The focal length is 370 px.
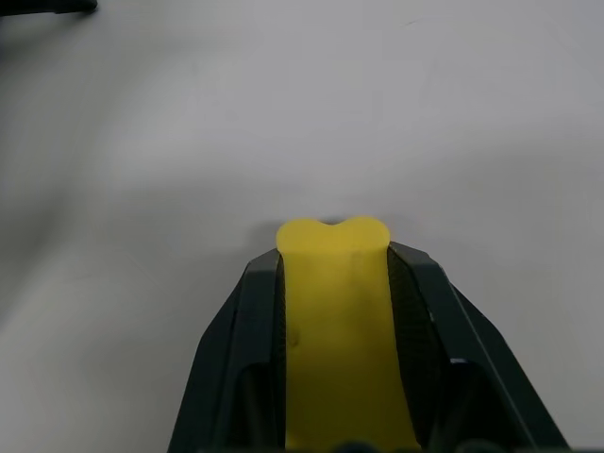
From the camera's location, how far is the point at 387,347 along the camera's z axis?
3.33 inches

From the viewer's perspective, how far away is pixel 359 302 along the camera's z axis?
0.089 metres

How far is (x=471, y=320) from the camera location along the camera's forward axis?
0.066 meters

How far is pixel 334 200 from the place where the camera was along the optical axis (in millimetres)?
118

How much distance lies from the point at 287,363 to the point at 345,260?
0.028 metres

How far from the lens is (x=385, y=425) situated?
0.254 ft

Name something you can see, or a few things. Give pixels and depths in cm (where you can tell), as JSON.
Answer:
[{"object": "bare counter", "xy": [454, 113]}, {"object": "eraser", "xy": [335, 320], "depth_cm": 8.8}]

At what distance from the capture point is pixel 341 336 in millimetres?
86

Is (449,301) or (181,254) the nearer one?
(449,301)

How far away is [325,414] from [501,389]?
0.119 feet

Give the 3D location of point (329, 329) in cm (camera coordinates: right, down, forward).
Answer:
(0.8, 2.4, 8.7)

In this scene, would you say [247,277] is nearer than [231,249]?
Yes

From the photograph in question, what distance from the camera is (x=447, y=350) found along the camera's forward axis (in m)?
0.062

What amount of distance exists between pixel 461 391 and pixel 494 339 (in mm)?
11

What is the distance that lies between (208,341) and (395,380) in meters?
0.043

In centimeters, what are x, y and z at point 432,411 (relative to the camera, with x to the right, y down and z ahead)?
(2.4, 3.3, 6.6)

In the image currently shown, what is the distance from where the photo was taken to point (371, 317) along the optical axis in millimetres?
87
